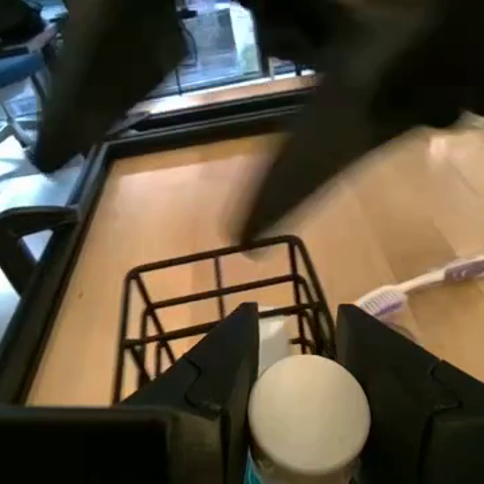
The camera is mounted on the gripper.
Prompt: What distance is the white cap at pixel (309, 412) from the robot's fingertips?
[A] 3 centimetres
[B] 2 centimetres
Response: [A]

